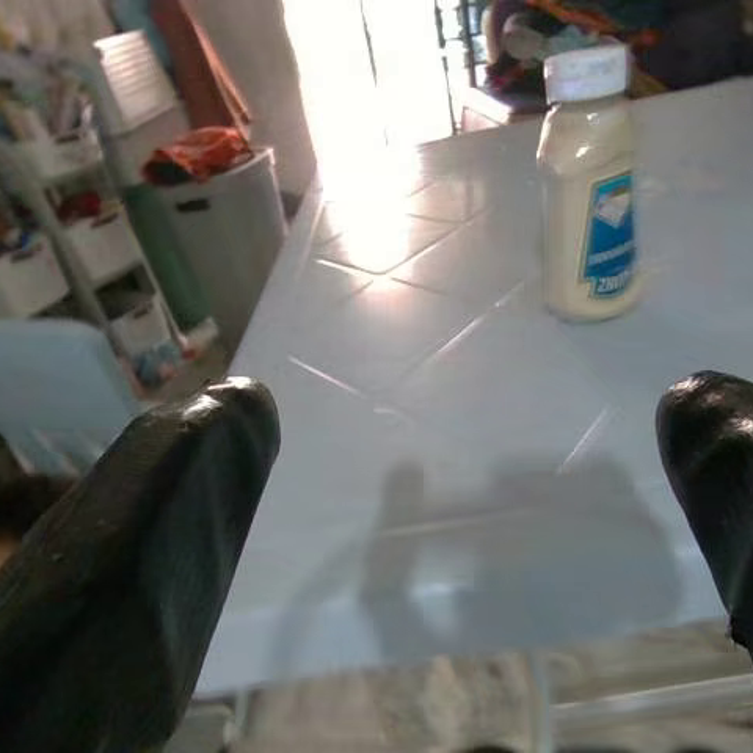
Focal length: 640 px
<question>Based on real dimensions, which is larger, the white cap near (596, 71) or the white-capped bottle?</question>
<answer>The white-capped bottle.</answer>
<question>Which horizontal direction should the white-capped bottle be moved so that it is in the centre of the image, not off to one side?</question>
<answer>Left.</answer>
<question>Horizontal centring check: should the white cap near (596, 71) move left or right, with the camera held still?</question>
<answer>Left.</answer>
